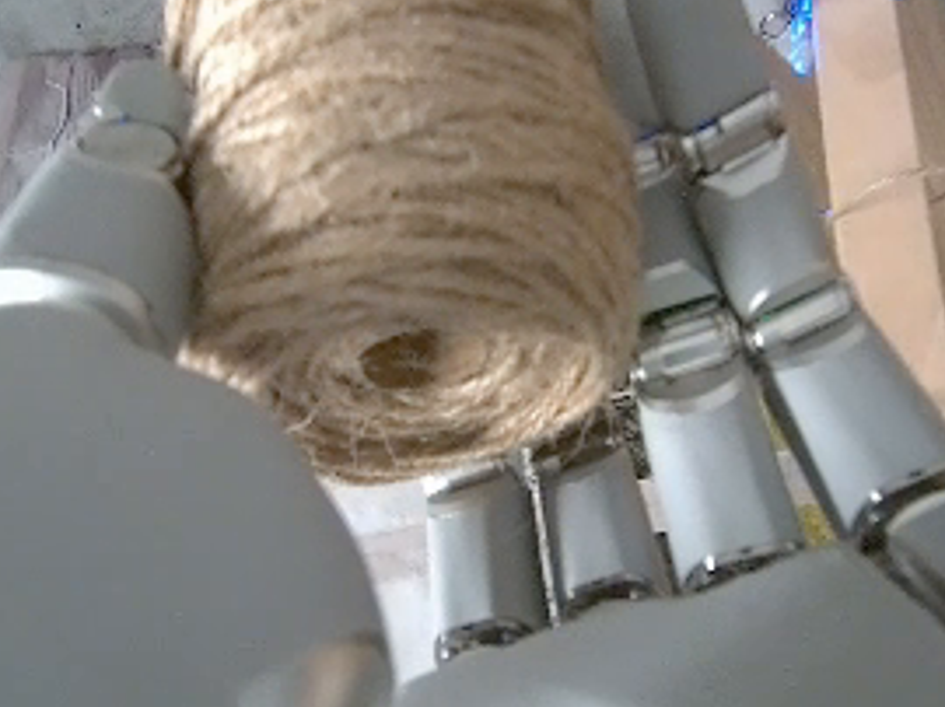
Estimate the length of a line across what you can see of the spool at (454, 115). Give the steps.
Physical size ≈ 5.0 cm
Endpoints: (189, 133), (611, 105)
Size in the image = √((611 - 189)² + (133 - 105)²) = 423 px
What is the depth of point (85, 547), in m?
0.048
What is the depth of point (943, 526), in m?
0.074
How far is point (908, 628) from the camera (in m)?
0.066
